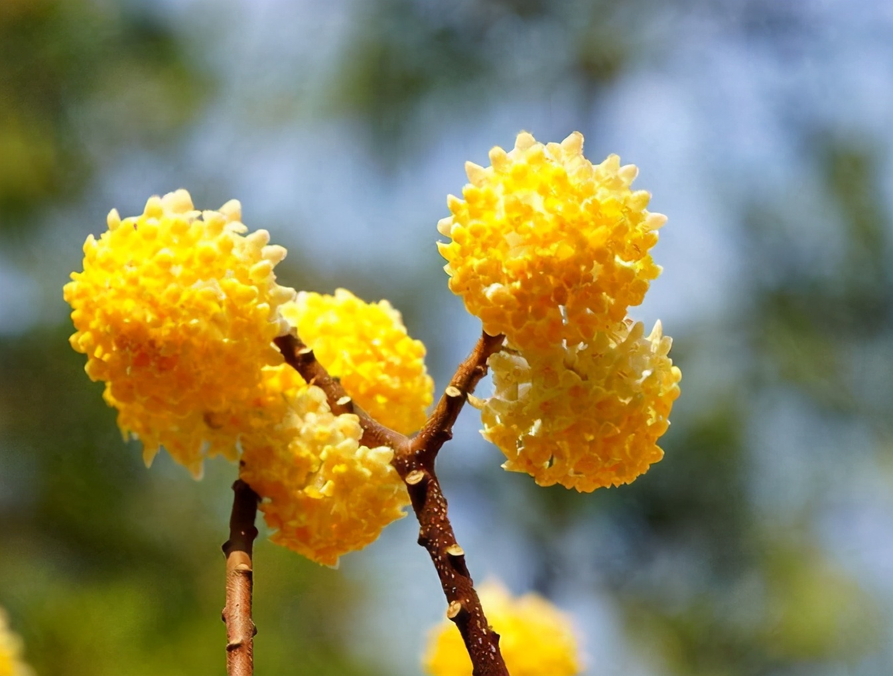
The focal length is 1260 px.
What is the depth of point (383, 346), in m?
0.298
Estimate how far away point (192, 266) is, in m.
0.263
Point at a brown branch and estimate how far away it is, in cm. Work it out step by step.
Position in the image: (456, 396)
Endpoints: (421, 451), (500, 333)
Size in pixels = √((500 - 421)² + (451 - 333)²) = 142 px
Real size ≈ 2.9 cm
Distance from the camera = focal length × real size / size in pixels = 1260 × 2.9 / 142 = 25.7 cm
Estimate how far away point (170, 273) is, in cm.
26.2
